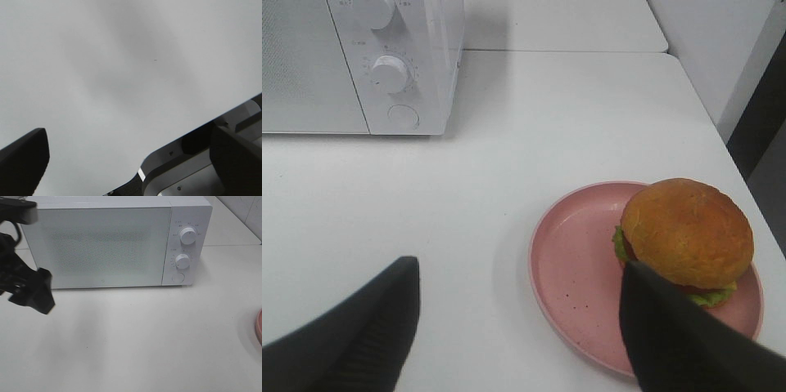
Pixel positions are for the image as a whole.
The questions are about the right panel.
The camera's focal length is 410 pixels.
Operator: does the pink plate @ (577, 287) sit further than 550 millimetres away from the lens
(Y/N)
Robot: N
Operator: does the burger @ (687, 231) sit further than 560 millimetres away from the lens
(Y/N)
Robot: N
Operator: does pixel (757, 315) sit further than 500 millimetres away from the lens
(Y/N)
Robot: N
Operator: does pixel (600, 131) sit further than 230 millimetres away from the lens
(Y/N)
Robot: Y
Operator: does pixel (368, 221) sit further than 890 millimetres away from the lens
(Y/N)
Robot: N
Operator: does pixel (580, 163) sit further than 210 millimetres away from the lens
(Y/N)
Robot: Y
